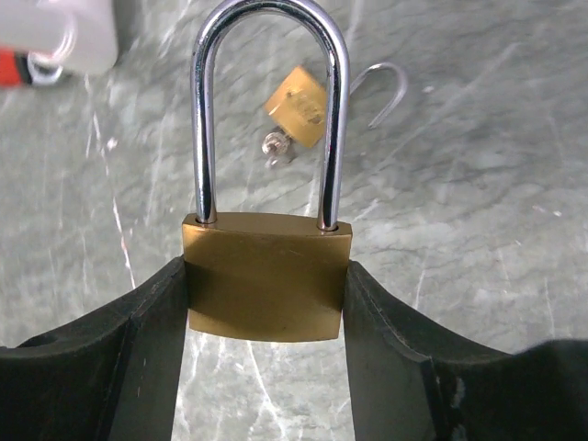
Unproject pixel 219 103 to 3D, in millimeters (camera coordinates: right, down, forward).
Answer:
(-46, -72, 243)

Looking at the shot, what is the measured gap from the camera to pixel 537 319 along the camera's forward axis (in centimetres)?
22.9

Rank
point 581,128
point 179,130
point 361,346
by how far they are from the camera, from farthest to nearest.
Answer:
1. point 179,130
2. point 581,128
3. point 361,346

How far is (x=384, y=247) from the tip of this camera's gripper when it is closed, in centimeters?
11.0

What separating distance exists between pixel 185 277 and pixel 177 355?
0.025m

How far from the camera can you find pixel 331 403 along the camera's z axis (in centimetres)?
26.8

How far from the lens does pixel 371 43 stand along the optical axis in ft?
0.717

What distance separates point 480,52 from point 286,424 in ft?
0.860

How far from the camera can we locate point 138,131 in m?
0.259

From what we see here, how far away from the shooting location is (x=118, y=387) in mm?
76

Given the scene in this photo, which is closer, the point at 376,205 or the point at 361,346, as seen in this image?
the point at 361,346

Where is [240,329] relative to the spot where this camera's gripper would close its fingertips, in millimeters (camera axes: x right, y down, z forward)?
(-10, 21, -5)

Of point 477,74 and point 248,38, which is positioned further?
point 248,38

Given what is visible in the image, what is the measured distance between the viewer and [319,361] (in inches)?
10.38

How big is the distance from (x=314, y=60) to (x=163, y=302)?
173 millimetres

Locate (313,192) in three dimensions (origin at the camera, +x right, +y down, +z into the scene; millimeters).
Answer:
(12, -17, 242)

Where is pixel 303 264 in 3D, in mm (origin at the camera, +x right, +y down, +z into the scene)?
(3, 15, 133)

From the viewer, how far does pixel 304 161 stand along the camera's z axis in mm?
239

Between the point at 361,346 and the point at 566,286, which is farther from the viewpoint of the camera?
the point at 566,286

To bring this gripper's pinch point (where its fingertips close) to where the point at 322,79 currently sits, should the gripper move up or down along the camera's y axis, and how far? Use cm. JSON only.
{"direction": "up", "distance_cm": 9.9}

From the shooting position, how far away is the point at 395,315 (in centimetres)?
9.3

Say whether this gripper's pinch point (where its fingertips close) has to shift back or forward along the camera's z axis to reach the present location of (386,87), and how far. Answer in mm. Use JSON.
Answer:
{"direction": "forward", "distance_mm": 72}

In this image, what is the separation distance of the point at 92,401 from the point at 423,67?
0.702ft

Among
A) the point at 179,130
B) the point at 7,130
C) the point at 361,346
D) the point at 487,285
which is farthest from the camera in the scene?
the point at 7,130

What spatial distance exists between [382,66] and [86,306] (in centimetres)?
26.6

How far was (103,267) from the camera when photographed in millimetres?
286

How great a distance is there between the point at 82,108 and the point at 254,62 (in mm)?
125
